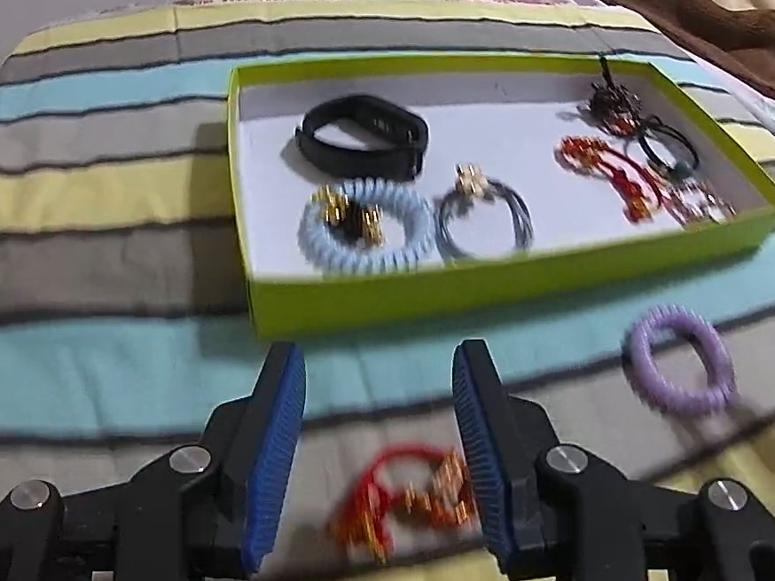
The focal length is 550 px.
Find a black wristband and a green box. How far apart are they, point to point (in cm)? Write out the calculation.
Black wristband: at (401, 128), depth ≈ 27.6 cm
Green box: at (288, 304), depth ≈ 18.1 cm
Gap across the image ≈ 8.5 cm
Depth gap = 27.6 - 18.1 = 9.5 cm
Distance = √(gap across the image² + depth gap²) = √(8.5² + 9.5²) = 12.7 cm
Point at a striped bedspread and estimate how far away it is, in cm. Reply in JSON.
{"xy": [61, 328], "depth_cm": 18.3}
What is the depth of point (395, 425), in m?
0.18
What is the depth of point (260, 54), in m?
0.35
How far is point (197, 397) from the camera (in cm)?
17.4
